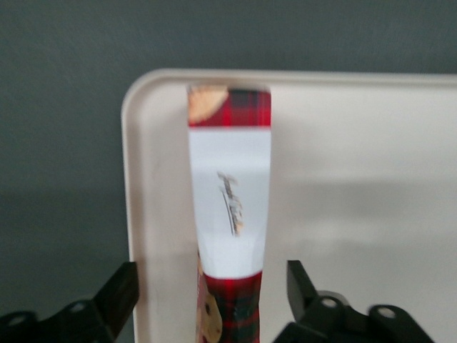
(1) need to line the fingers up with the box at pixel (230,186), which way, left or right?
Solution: My answer: right.
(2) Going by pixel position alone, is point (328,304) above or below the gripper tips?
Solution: In the photo, point (328,304) is below the gripper tips.
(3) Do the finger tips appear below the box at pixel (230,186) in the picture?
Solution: Yes.
